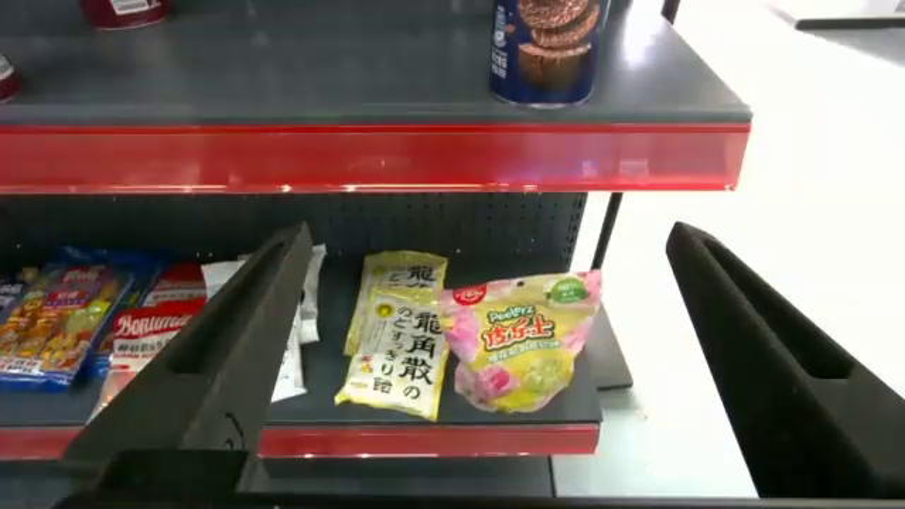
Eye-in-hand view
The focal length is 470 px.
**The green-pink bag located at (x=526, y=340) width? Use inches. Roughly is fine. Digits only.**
6

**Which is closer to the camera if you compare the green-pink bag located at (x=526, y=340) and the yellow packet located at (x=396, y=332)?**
green-pink bag

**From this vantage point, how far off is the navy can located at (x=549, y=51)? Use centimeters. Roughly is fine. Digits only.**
26

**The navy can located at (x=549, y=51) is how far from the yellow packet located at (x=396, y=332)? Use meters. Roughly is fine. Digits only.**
0.47

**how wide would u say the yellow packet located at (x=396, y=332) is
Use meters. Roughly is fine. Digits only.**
0.12

